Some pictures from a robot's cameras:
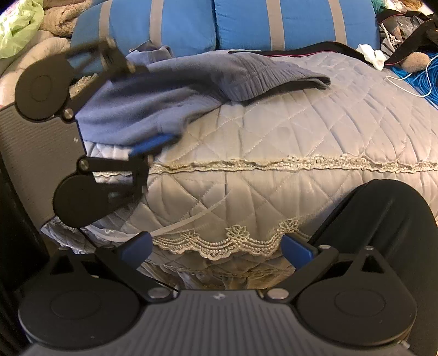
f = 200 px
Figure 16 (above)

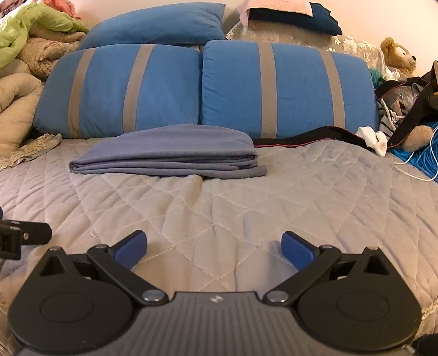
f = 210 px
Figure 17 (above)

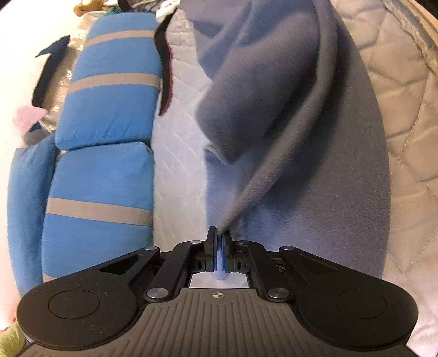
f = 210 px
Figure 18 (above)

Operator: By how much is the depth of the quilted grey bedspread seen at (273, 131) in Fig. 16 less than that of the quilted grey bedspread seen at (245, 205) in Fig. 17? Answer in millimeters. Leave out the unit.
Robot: 32
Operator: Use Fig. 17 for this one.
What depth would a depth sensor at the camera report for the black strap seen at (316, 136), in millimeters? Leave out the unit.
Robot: 502
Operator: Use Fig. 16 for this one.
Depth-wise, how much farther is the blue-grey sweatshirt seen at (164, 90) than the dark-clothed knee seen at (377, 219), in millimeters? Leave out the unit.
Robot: 128
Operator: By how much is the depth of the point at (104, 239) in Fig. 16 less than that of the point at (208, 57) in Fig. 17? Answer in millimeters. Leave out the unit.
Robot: 357
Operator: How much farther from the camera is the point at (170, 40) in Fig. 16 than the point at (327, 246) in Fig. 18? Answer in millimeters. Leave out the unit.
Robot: 420
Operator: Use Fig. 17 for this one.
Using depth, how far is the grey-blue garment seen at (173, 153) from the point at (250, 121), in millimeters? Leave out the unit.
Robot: 334
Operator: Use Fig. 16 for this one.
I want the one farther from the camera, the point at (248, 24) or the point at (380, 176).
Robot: point at (248, 24)
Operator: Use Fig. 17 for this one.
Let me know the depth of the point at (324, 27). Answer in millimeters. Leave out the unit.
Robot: 550
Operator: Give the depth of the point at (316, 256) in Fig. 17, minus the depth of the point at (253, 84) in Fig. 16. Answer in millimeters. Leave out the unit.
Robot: -134
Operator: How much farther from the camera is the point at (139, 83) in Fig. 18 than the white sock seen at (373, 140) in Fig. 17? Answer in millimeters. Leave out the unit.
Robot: 71
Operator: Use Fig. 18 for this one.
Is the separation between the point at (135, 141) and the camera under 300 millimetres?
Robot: no
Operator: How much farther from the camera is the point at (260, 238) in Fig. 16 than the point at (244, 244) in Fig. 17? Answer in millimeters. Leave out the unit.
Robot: 34
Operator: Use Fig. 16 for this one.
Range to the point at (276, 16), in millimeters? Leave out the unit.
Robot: 445
